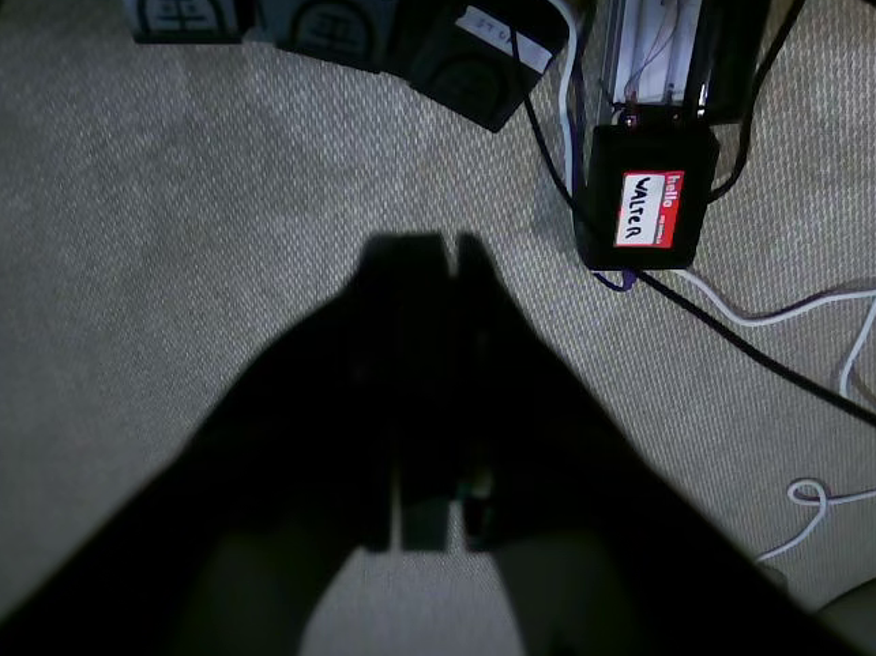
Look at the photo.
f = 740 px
Operator: the black box how wide
A: 5.4 centimetres
B: 9.8 centimetres
Robot: B
Operator: Estimate how far from the lens the black box is.
A: 174.6 centimetres
B: 99.8 centimetres
C: 305.5 centimetres
D: 57.0 centimetres
Robot: D
